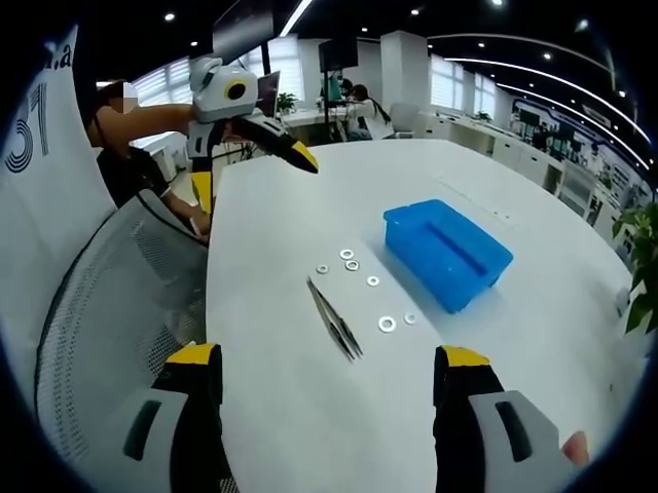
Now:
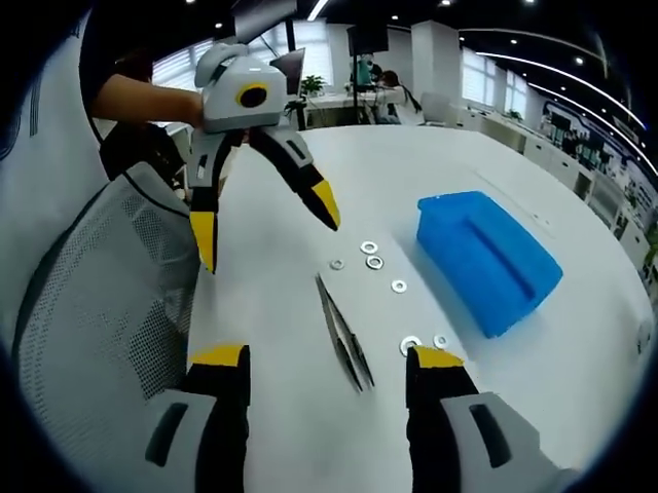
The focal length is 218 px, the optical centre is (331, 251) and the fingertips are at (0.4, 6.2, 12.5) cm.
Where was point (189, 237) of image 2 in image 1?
[195, 255]
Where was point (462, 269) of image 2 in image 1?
[424, 263]
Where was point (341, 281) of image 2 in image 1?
[327, 282]
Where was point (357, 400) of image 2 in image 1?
[350, 367]
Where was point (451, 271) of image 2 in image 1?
[414, 266]
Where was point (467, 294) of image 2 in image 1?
[429, 282]
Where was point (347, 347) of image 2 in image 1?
[338, 328]
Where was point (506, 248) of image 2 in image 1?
[463, 243]
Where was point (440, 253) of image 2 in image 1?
[405, 253]
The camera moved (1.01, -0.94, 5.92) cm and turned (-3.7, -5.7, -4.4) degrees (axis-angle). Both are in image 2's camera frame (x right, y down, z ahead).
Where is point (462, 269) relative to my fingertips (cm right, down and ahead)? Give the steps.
Same point in image 1: (424, 263)
Lens distortion: too large to triangulate
Depth by eye ≈ 18.2 cm
Right of the camera ≈ 12.6 cm
Down from the camera ≈ 1.8 cm
Offset = (right, down, depth) - fingertips = (12.6, 1.8, 18.2) - (0.4, 6.2, 12.5) = (12.2, -4.4, 5.7) cm
Would the fingertips close on that exact spot? no
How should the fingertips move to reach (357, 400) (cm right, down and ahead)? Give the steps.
Same point in image 1: (350, 367)
Lens distortion: too large to triangulate
Depth by eye ≈ 13.4 cm
Right of the camera ≈ 1.9 cm
Down from the camera ≈ 11.1 cm
Offset = (right, down, depth) - fingertips = (1.9, 11.1, 13.4) - (0.4, 6.2, 12.5) = (1.5, 4.9, 0.9) cm
Would the fingertips close on that exact spot? no
